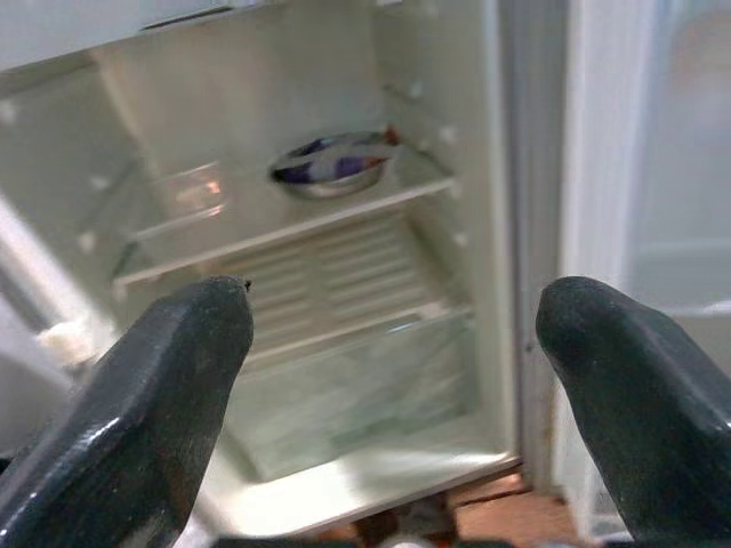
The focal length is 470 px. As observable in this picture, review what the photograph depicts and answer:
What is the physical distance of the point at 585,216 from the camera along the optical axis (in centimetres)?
33.2

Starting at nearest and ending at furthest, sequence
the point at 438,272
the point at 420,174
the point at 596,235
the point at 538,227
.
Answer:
the point at 596,235
the point at 538,227
the point at 420,174
the point at 438,272

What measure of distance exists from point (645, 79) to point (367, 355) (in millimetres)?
460

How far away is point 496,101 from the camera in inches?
15.12

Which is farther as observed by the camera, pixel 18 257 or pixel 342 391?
pixel 342 391

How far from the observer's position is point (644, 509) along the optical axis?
0.070 meters

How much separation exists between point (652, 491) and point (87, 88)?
2.172ft

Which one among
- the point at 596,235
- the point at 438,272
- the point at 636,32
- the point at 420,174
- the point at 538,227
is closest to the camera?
the point at 636,32

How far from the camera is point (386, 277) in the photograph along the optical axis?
0.663m

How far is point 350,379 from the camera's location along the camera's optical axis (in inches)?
25.43

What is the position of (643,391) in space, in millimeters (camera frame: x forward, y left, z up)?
(68, -40, -17)

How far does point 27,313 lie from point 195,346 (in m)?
0.407

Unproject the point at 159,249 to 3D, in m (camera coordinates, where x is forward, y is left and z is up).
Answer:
(0.477, 0.214, 0.025)

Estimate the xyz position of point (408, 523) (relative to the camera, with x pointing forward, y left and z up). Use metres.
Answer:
(0.878, -0.075, -0.472)

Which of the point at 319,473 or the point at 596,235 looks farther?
the point at 319,473

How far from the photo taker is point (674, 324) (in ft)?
0.240

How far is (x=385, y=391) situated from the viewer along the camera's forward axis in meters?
0.682

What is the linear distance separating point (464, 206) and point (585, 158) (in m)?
0.221

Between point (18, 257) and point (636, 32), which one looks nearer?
point (636, 32)

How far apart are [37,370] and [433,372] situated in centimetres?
47.9

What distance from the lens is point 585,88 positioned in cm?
28.4

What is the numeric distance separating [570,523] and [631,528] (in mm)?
691

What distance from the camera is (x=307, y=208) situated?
0.524 metres
